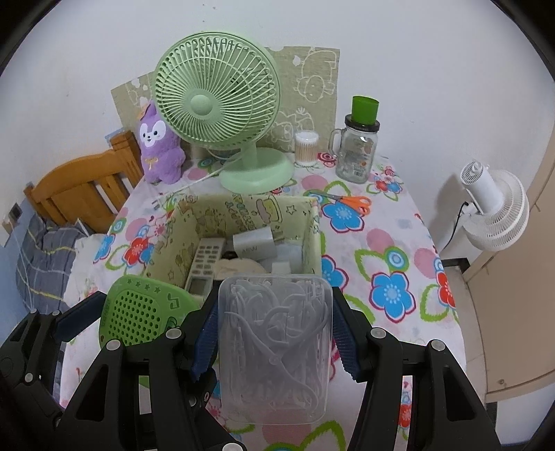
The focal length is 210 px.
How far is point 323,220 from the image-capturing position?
37.6 centimetres

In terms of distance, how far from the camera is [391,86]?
1.212 feet

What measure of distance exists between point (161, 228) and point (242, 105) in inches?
11.23

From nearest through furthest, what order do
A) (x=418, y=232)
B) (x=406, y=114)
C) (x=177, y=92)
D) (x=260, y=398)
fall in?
(x=260, y=398) < (x=177, y=92) < (x=418, y=232) < (x=406, y=114)

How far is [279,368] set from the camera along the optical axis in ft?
0.310

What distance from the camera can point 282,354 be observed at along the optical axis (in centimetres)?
9.6

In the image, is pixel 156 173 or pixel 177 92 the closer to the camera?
pixel 177 92

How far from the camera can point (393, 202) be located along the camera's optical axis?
400 mm

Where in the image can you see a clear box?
(274, 347)

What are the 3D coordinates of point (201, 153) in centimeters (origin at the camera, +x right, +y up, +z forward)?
(-21.1, 23.6, 54.5)

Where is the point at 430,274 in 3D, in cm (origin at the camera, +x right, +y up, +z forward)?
(26.4, -6.3, 29.0)

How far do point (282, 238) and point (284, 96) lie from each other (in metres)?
0.347

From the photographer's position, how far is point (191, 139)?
32.7cm

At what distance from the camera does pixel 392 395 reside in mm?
44

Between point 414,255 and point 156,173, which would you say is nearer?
point 414,255

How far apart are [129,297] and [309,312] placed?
0.119m

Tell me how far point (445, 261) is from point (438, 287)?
1.069 m

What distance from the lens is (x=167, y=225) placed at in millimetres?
256
